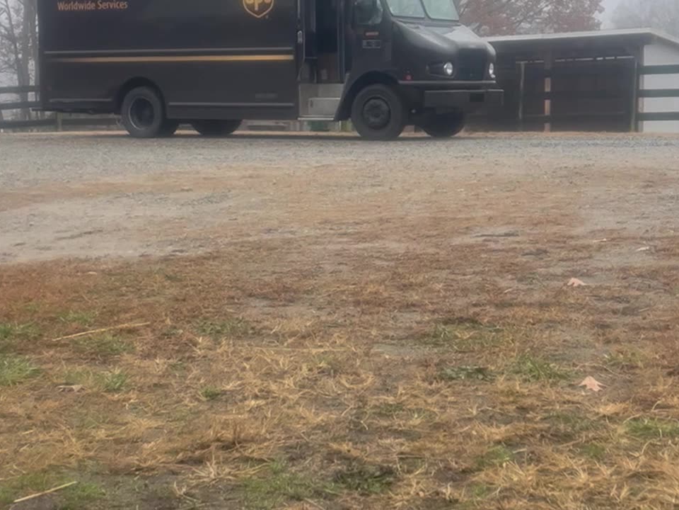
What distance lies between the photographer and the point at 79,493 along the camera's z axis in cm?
312

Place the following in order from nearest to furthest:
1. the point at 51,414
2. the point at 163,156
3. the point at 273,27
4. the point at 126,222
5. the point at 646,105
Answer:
1. the point at 51,414
2. the point at 126,222
3. the point at 163,156
4. the point at 273,27
5. the point at 646,105

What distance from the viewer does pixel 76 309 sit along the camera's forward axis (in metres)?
5.45

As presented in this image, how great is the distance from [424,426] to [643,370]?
100 cm

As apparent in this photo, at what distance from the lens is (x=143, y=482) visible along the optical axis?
3.20 meters

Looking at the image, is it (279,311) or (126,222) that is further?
(126,222)

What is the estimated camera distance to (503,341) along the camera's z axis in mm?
4541

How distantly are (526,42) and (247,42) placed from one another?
798 cm

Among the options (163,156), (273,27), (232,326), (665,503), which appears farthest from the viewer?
(273,27)

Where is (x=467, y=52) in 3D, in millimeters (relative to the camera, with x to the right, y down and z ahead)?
(2007, -3158, 17267)

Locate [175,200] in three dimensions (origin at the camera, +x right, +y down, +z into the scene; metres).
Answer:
(-1.45, -0.48, 9.90)

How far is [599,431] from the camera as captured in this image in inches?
134

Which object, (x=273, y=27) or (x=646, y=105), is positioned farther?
(x=646, y=105)

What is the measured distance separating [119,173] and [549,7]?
3473cm

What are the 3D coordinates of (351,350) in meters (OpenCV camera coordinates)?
(0.05, 0.39, 4.51)

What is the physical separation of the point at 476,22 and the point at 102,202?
34.3 m

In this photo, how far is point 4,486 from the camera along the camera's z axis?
10.5ft

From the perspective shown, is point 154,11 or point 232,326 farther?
point 154,11

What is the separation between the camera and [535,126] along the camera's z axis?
23644 mm

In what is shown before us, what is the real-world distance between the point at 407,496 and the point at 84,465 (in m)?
1.01

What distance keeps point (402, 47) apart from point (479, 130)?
731cm

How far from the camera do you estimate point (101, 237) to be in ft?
26.5

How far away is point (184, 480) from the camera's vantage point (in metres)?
3.19
